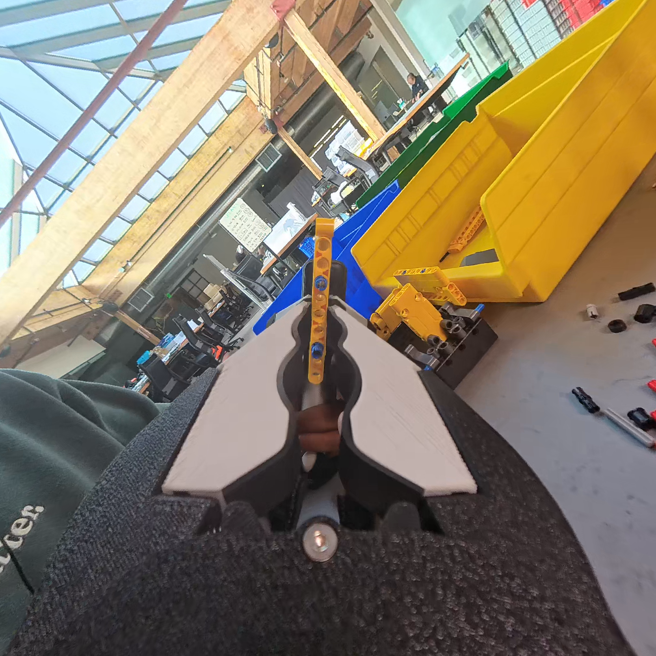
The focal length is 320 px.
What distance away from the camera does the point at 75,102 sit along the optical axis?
493.5cm

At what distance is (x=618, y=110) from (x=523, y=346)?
0.19m

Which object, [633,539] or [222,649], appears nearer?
[222,649]

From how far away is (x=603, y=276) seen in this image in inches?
8.87

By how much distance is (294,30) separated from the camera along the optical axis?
437.8cm

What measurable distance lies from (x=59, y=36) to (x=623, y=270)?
6.77m

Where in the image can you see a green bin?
(437, 138)

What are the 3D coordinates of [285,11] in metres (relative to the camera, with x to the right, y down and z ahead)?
(-0.549, -4.112, 4.240)

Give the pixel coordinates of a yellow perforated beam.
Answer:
[320, 306]

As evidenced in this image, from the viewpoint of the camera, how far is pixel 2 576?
0.603 feet

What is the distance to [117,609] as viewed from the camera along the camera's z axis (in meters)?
0.04

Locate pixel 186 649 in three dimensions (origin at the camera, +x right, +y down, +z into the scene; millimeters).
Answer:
(-18, 41, 39)

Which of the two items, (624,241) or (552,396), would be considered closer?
(552,396)

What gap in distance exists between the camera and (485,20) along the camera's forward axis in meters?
4.20

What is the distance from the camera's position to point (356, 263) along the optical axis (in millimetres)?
445

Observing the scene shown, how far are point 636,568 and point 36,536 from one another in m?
0.33

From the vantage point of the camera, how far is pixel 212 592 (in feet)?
0.15

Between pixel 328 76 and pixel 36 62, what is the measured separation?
3.99 meters

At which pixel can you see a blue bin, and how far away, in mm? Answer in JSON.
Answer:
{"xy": [355, 290], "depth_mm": 440}

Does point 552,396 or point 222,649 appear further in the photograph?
point 552,396
